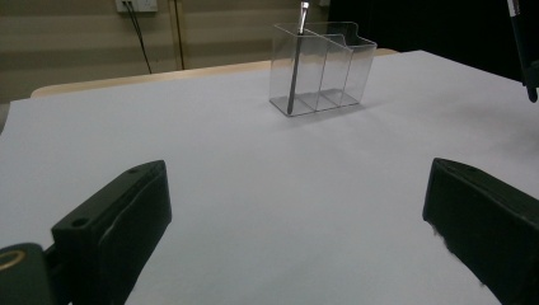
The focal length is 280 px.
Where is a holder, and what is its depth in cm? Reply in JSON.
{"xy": [336, 52], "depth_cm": 32.9}
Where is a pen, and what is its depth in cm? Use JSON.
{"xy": [296, 55], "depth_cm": 30.9}
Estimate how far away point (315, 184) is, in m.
0.26
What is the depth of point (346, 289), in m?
0.18
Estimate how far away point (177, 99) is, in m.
0.38
